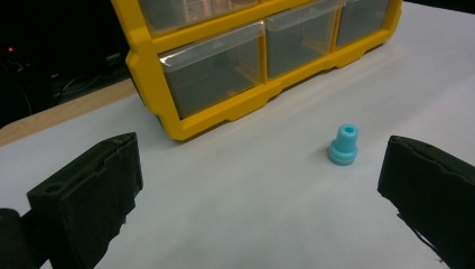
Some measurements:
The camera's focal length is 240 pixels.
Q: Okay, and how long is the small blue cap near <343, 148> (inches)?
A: I'd guess 1.6 inches.
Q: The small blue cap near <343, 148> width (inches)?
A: About 0.9 inches, judging by the image.
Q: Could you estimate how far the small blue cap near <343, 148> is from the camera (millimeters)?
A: The depth is 230 millimeters.
